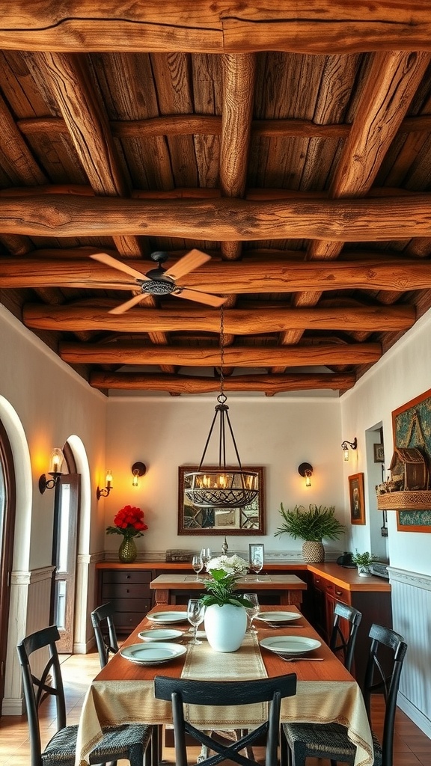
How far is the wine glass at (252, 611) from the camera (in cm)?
325.6
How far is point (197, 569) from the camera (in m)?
3.959
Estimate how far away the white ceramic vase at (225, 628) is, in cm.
298.6
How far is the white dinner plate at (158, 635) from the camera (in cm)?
331.8
